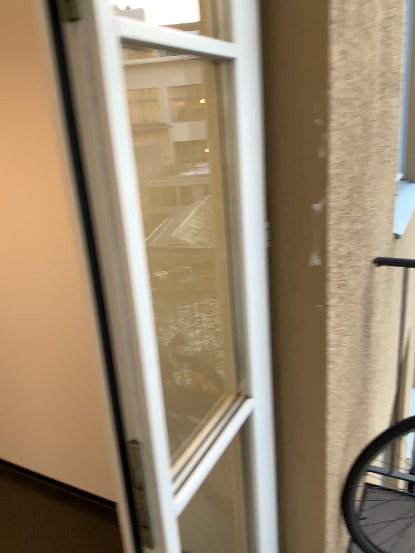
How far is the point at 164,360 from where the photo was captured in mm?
1610

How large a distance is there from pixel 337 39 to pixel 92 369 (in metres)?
1.42

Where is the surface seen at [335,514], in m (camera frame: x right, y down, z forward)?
(0.42, 0.80, 1.50)

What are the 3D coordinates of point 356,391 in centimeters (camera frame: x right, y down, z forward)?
(55, 45, 169)

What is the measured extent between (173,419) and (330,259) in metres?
0.86

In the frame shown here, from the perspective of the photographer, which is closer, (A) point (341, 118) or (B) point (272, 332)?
(A) point (341, 118)

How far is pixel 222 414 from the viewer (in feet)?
3.46

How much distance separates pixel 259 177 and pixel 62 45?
55 cm

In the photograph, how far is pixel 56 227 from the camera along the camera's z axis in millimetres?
1667

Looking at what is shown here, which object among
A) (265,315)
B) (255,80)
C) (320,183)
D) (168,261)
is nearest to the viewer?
(255,80)

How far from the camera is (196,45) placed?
761mm

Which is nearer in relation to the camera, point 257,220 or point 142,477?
point 142,477

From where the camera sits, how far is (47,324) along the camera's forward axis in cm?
187

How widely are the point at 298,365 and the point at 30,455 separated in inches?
64.3

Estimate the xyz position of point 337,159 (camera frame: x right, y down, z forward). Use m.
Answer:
(0.31, -0.26, 1.10)

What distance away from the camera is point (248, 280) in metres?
1.06

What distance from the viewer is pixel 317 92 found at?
1001 mm

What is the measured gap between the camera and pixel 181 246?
4.59 ft

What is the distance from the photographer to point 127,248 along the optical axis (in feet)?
2.14

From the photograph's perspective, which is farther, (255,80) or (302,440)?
(302,440)

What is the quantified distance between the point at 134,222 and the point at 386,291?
6.41 feet

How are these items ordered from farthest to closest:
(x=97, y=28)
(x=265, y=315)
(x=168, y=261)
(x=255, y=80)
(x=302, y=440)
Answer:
(x=168, y=261) → (x=302, y=440) → (x=265, y=315) → (x=255, y=80) → (x=97, y=28)

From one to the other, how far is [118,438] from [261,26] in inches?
35.5
